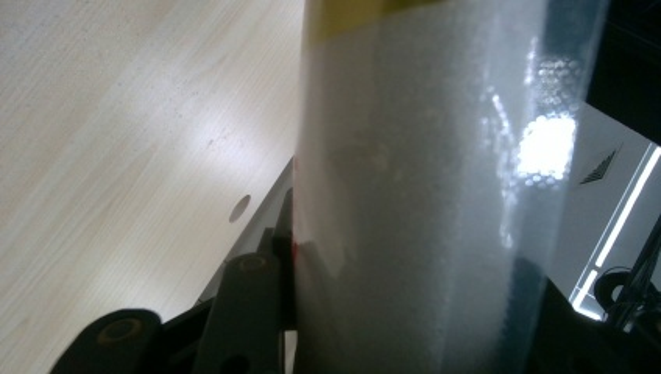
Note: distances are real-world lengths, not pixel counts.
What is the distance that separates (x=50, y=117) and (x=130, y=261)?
7.14 inches

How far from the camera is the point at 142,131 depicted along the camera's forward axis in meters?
0.234

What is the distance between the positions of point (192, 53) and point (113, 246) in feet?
0.556

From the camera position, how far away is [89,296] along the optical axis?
283 mm

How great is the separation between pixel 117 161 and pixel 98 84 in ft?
0.203

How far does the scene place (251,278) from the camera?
0.073 meters

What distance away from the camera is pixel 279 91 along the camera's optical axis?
0.414 meters

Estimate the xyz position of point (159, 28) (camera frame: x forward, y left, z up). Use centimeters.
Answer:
(19.9, 10.1, 9.4)

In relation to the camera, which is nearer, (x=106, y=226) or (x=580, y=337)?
(x=580, y=337)

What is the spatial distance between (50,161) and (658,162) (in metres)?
1.948

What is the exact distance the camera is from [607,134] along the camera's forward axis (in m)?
1.571

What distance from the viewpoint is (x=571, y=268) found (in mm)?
1510

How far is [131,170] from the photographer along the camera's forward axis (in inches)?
9.69

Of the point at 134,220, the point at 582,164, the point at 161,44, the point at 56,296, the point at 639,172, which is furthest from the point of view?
the point at 582,164

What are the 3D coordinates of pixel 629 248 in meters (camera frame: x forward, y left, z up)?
(1.383, -1.230, -0.254)

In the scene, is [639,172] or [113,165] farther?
[639,172]

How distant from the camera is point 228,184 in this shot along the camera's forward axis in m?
0.428

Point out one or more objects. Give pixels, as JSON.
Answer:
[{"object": "bag", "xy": [421, 194]}]
